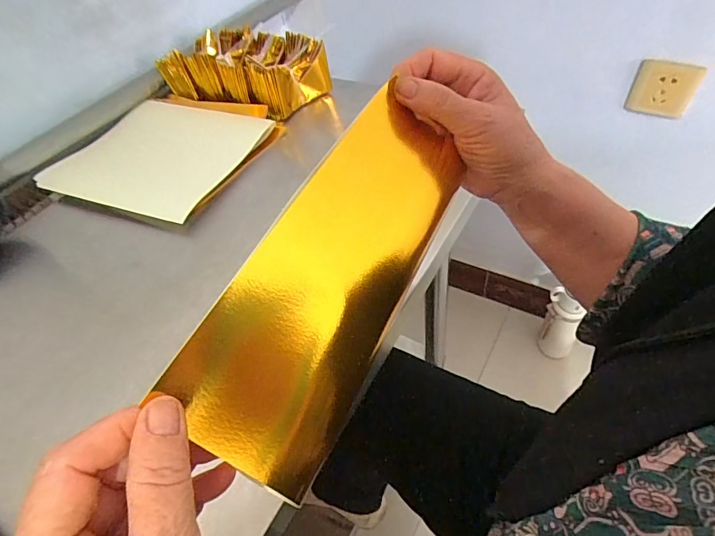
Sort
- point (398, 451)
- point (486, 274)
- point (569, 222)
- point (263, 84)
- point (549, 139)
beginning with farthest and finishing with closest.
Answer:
point (486, 274) > point (549, 139) > point (263, 84) > point (398, 451) > point (569, 222)

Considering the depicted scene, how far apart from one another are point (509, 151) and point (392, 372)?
1.071 ft

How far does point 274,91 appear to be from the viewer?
0.613m

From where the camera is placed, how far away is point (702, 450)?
6.97 inches

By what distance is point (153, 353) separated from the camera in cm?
40.9

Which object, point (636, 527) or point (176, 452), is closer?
point (176, 452)

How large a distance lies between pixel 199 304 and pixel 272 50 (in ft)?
1.374

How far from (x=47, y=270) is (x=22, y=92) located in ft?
0.974

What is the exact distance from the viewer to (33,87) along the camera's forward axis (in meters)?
0.621

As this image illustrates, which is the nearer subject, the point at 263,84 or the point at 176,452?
the point at 176,452

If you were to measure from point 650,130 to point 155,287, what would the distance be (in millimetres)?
805

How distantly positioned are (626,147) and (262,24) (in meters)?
0.763

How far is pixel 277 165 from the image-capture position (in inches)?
22.10

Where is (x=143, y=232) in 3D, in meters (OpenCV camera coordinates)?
(-0.255, -0.042, 0.521)

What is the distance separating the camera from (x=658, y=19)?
23.69 inches

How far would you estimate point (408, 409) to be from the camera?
1.729ft

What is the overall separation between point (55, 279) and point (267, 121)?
13.02 inches

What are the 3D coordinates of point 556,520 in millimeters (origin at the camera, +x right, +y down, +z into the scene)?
(100, 127, 220)

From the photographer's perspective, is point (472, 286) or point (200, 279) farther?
point (472, 286)

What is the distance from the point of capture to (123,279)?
47.2 cm

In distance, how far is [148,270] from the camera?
473 millimetres

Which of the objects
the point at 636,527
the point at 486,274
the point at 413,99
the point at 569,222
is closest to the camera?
the point at 636,527

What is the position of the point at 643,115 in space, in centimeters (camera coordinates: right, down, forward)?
(47.8, -25.5, 73.0)
